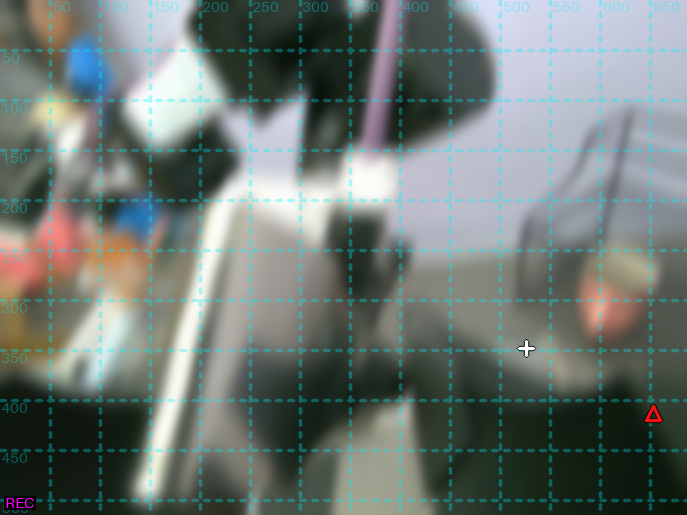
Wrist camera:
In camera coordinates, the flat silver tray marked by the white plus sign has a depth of 61.0 cm.
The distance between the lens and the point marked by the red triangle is 3.2 cm.
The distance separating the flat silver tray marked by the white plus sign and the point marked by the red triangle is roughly 63.7 cm.
